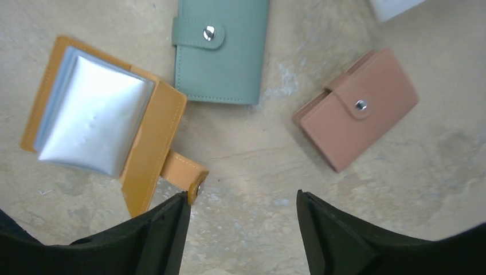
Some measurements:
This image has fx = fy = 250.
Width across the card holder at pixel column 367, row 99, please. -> 7.2 centimetres
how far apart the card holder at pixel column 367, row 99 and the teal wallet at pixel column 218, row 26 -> 14.5 centimetres
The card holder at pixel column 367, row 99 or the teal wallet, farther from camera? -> the card holder
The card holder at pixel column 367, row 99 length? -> 10.8 centimetres
